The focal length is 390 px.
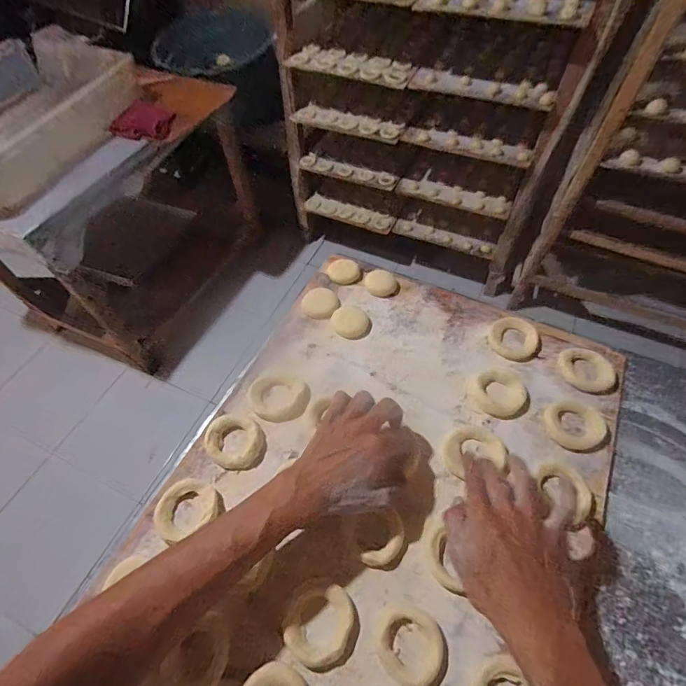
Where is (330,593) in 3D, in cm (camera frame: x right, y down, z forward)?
(-1.1, 23.4, 36.6)

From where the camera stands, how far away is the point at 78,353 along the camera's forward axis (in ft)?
5.049

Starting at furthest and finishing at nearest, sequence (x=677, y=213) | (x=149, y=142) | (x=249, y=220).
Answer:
1. (x=249, y=220)
2. (x=677, y=213)
3. (x=149, y=142)

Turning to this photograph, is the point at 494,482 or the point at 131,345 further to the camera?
the point at 131,345

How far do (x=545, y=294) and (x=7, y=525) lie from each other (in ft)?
7.246

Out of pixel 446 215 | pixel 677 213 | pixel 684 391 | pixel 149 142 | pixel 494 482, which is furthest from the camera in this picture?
pixel 446 215

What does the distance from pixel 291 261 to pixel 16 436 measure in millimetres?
1353

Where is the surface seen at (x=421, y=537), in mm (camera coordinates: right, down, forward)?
(79, 197, 396)

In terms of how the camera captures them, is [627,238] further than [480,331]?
Yes

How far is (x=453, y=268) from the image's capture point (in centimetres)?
185.8

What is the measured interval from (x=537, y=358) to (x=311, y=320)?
30.1cm

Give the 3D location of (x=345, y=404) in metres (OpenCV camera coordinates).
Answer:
(0.003, 0.063, 0.406)

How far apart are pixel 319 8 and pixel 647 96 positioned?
1.084 meters

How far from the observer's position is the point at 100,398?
151.1 centimetres

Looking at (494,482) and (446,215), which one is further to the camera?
(446,215)

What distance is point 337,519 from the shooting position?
0.403 metres

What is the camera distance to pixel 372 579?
0.377m

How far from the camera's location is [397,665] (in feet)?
1.117

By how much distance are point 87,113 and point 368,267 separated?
1082 mm

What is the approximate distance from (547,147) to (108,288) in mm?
1514

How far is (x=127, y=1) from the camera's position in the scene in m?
1.681

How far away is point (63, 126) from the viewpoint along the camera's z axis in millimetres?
1076

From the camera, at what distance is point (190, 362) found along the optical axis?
5.510ft
